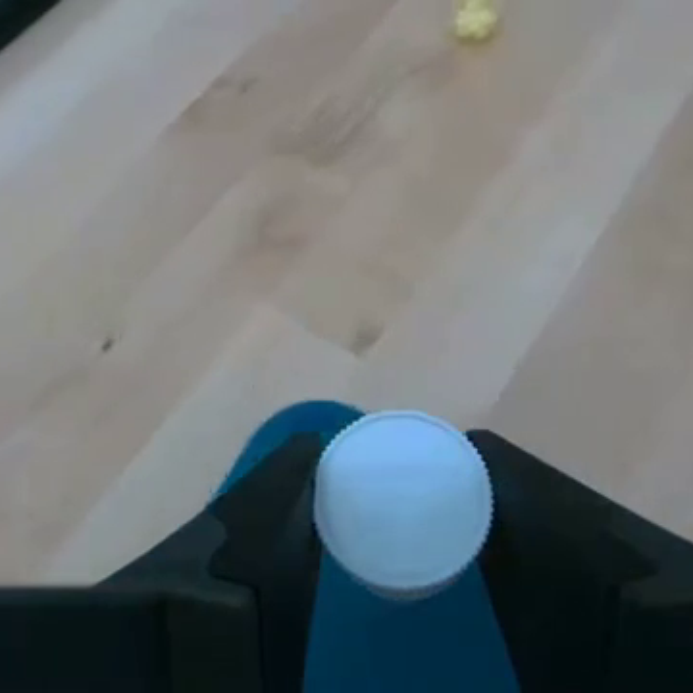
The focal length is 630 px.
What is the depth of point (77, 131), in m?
0.284
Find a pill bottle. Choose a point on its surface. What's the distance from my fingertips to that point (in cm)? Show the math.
Where the fingertips would meet: pixel (397, 462), depth: about 11.0 cm
Pill bottle: pixel (401, 501), depth: about 8.6 cm
Ahead = object depth - fingertip depth = 8.6 - 11.0 = -2.4 cm
Right of the fingertips: about -0.2 cm
Down from the fingertips: about 0.1 cm
Straight-line distance = sqrt(ahead^2 + right^2 + down^2) = sqrt((-2.4)^2 + (-0.2)^2 + 0.1^2) = 2.4 cm
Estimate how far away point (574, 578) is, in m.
0.067
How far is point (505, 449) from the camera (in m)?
0.098
